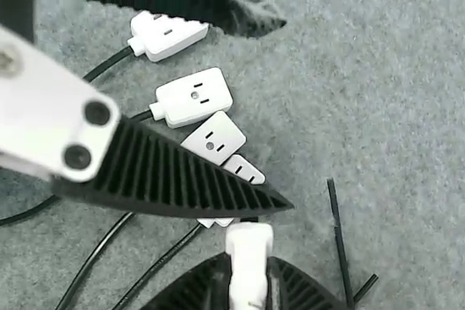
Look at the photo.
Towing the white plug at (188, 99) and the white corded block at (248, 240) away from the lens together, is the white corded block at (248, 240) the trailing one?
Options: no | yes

yes

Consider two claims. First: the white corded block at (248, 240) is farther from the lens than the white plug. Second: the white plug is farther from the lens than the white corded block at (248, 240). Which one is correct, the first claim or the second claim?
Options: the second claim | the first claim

the second claim

